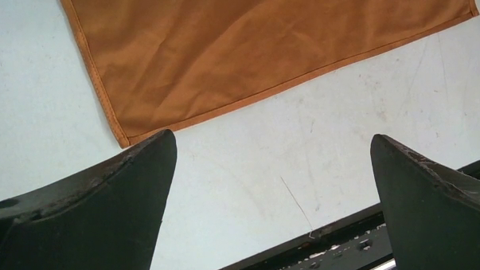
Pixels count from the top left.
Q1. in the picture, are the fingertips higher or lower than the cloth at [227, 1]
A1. lower

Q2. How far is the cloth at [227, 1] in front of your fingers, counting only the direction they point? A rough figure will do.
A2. about 22 cm

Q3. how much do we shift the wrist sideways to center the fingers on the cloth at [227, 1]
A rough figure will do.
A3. left by 5 cm

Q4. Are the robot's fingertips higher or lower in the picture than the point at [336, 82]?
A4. lower

